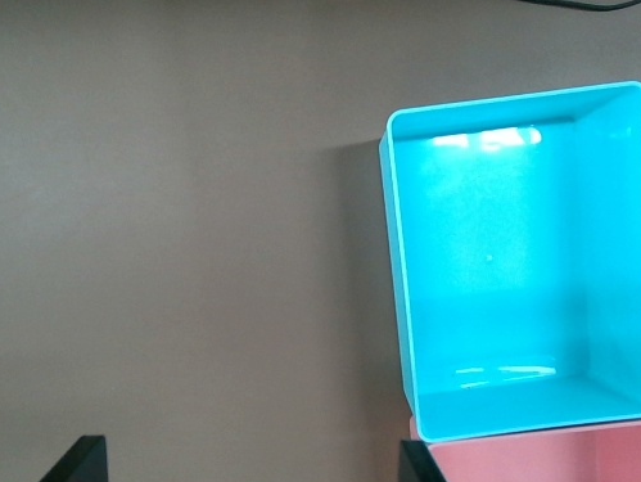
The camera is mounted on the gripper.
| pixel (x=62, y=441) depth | 555 mm |
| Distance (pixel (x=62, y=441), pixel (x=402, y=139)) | 529 mm |
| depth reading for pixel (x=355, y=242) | 570 mm |
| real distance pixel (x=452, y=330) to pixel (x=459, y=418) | 103 mm |
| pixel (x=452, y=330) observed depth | 582 mm |
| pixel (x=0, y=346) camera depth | 548 mm |
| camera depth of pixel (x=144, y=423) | 561 mm |
